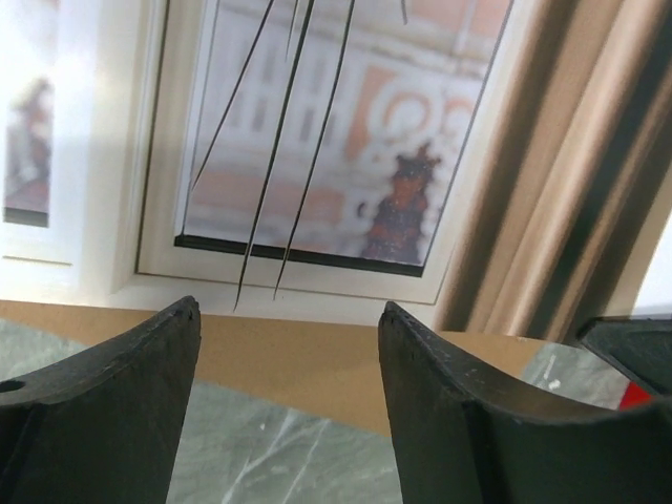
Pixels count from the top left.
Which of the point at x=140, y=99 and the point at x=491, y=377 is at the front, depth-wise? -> point at x=491, y=377
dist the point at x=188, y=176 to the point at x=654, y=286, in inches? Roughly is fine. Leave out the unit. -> 10
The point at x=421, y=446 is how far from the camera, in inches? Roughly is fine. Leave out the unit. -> 4
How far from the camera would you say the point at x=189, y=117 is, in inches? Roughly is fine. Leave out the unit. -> 6
